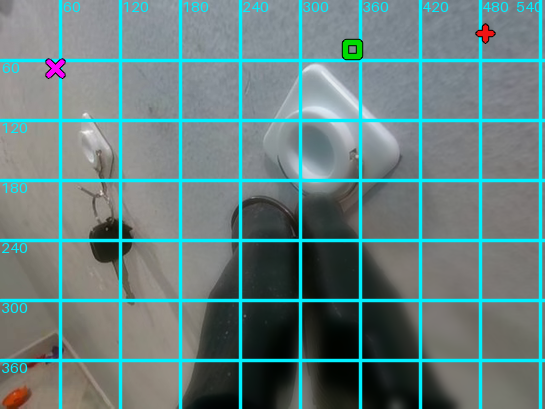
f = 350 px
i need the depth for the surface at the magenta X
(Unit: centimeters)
approximately 26.8 centimeters
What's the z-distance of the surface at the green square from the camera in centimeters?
approximately 9.5 centimeters
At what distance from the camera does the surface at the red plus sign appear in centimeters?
approximately 7.2 centimeters
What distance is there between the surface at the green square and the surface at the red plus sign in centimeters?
approximately 3.3 centimeters
